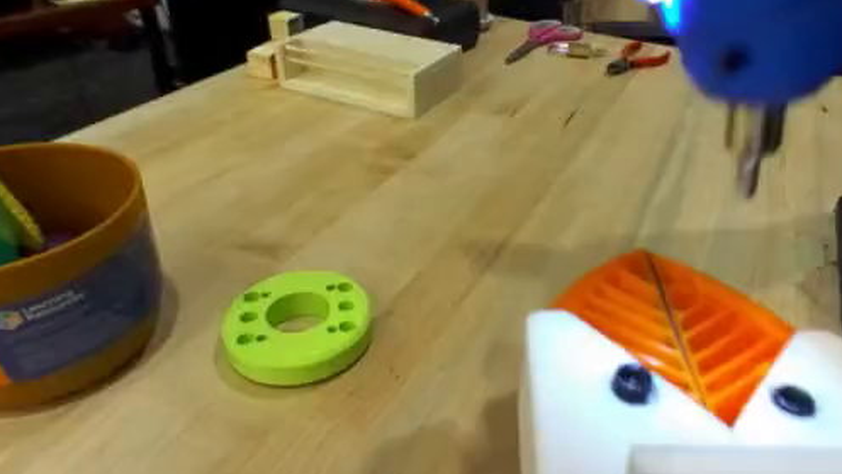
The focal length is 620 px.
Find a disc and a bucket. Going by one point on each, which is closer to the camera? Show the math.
Disc: at (296, 327), depth ~ 39.1 cm
Bucket: at (61, 296), depth ~ 30.3 cm
Compare the depths: 30.3 < 39.1
Answer: bucket
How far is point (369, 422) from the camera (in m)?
0.337
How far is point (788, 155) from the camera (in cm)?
64.7
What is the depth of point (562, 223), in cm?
51.6
